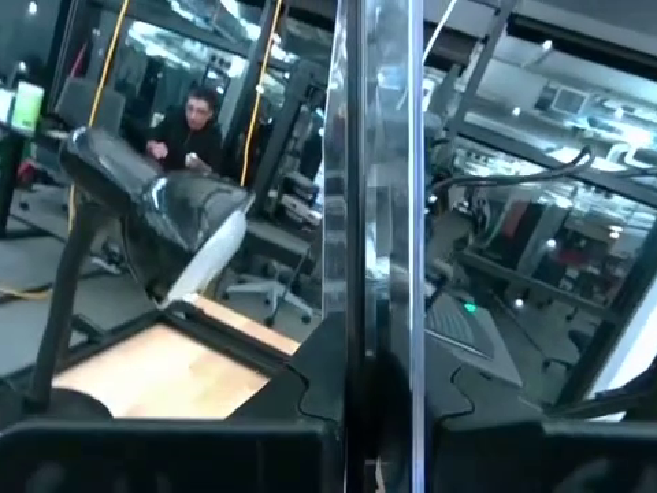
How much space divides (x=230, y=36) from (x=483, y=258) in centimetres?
260.1

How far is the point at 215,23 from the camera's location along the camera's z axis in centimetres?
336.8

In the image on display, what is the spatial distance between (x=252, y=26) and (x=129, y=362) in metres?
3.26

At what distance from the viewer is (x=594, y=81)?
3.10 metres

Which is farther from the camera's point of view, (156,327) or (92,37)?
(92,37)

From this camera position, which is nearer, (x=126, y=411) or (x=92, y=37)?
(x=126, y=411)

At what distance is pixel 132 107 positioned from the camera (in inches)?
139.52

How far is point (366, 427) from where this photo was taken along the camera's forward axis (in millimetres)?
74

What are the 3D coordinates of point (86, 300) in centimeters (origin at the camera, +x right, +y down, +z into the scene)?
(-138.2, 30.9, 244.4)

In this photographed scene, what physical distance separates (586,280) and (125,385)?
350.2 cm

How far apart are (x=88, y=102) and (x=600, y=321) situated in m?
3.95

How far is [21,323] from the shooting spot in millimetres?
2094

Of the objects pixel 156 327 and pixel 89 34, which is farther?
pixel 89 34

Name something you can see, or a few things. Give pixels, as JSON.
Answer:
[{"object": "person", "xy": [190, 130]}]

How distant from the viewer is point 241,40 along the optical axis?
131.58 inches

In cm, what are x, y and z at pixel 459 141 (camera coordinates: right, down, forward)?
(95.3, -76.8, 331.6)

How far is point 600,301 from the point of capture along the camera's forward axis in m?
3.31

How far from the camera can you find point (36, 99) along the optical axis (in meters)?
2.24
